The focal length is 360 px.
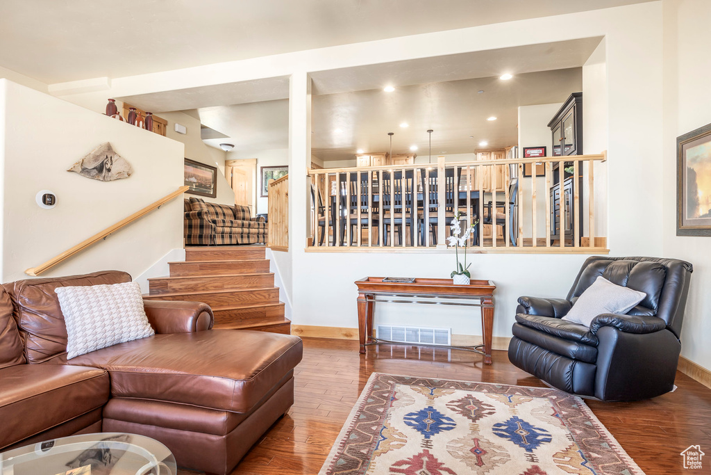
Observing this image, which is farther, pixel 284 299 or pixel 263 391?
pixel 284 299

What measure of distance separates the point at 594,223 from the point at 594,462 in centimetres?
249

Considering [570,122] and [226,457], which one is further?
[570,122]

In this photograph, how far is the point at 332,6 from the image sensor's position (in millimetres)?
3227

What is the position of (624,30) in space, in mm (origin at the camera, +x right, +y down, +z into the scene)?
(2490, -1908, 3291)

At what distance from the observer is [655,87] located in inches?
127

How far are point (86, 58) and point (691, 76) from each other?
19.7ft

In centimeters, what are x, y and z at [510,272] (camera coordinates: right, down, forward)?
(151, 34, 346)

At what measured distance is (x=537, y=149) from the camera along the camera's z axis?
5457 mm

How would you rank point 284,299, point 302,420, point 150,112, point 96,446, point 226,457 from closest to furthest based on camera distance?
point 96,446, point 226,457, point 302,420, point 284,299, point 150,112

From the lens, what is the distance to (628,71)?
10.8 feet

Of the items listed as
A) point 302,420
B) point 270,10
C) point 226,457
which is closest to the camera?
point 226,457

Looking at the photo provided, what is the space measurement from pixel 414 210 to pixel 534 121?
10.6 ft

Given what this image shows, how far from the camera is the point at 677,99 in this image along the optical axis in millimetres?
2977

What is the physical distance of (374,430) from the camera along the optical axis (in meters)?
1.90

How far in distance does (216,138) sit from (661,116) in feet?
24.9

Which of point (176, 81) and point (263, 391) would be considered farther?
point (176, 81)

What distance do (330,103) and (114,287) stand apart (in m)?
4.50

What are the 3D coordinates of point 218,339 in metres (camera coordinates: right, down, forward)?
(-0.78, 0.58, 2.02)

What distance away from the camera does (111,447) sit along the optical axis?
1.17 metres

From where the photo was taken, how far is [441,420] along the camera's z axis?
6.57ft

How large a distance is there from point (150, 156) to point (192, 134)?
2283 mm

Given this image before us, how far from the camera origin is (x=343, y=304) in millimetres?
3844
